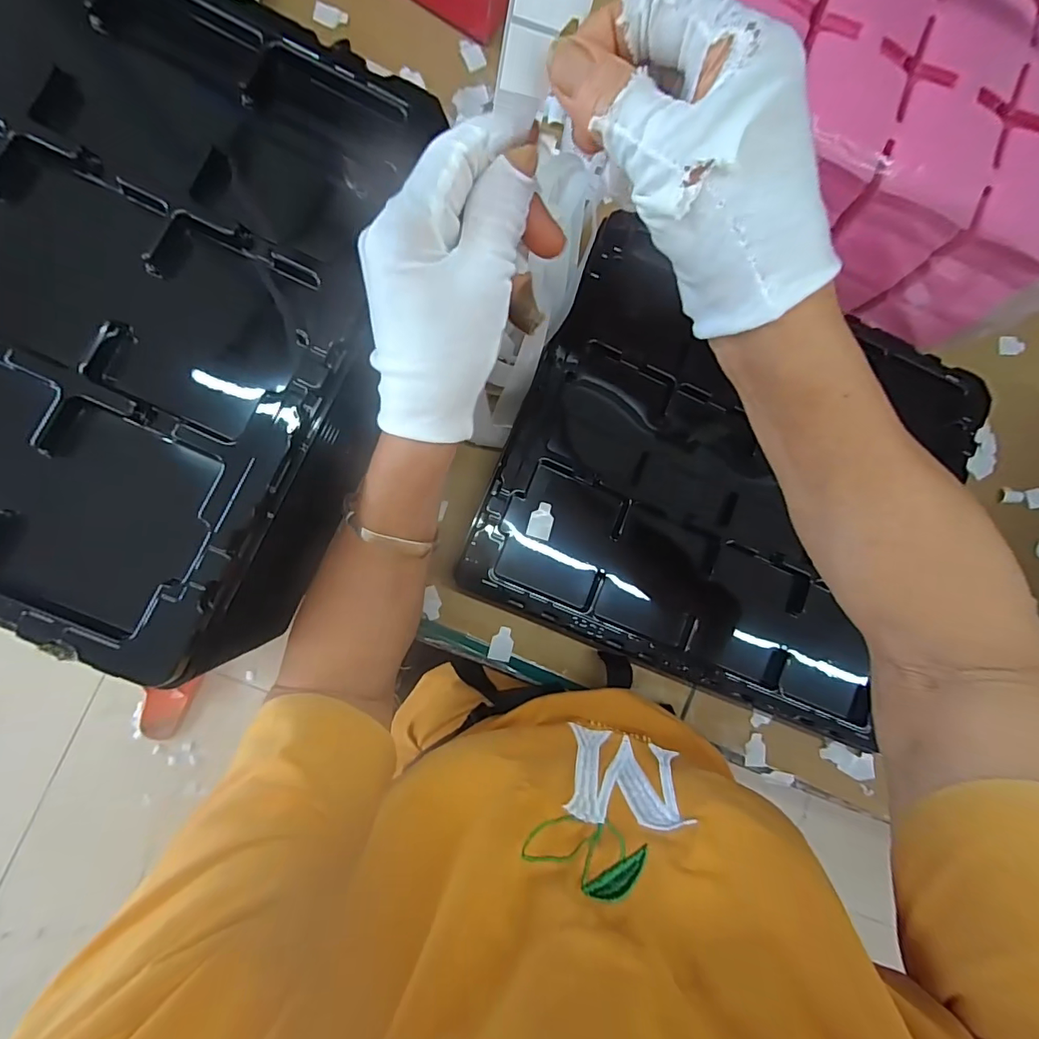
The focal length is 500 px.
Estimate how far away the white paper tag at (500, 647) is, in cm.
40.5
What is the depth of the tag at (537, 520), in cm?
38.4
